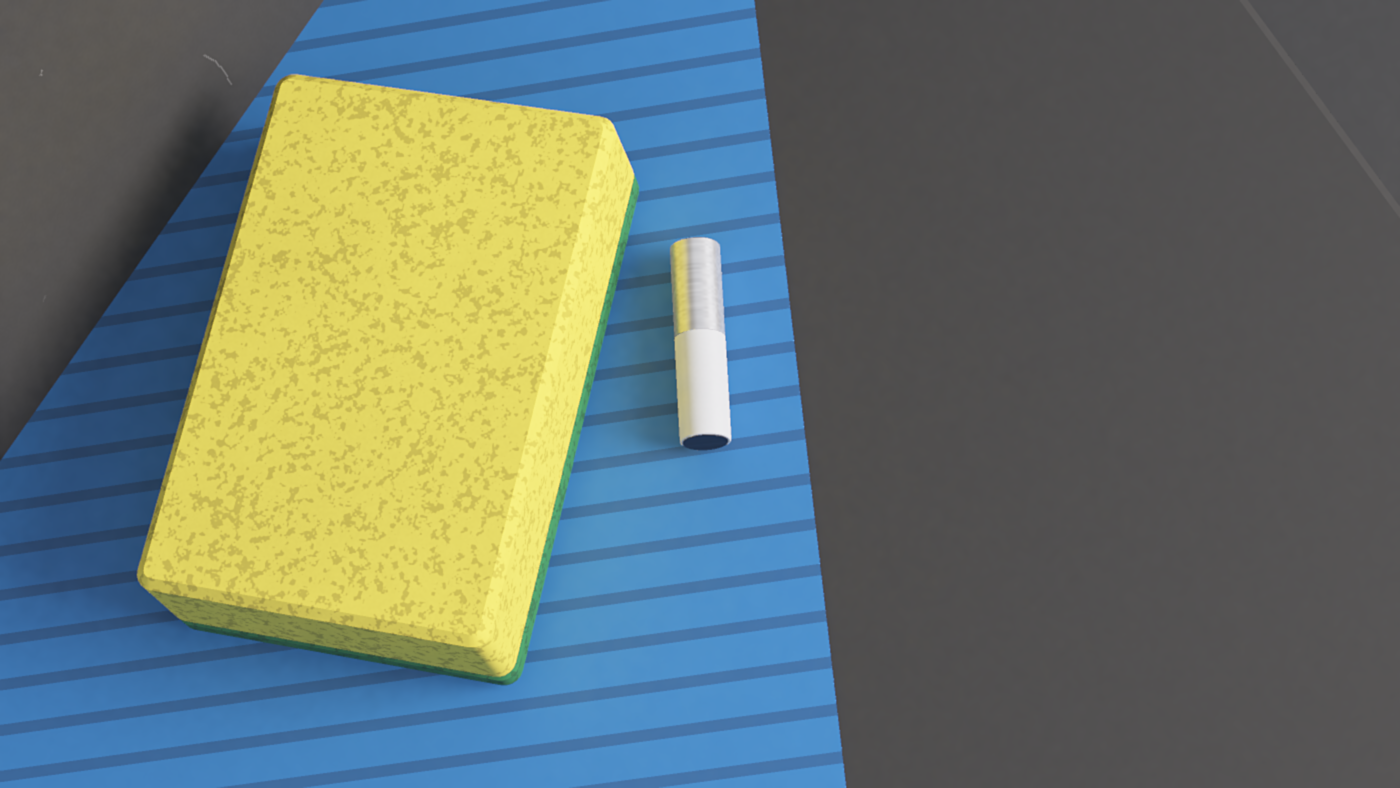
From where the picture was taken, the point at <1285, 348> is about 0.64 m away.
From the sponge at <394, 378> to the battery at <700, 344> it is 0.06 m.
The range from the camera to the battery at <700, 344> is 0.65 m.
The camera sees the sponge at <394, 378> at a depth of 0.63 m.
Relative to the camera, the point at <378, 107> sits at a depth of 0.65 m.
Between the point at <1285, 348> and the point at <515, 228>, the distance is 0.16 m.
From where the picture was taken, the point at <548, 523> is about 0.64 m away.
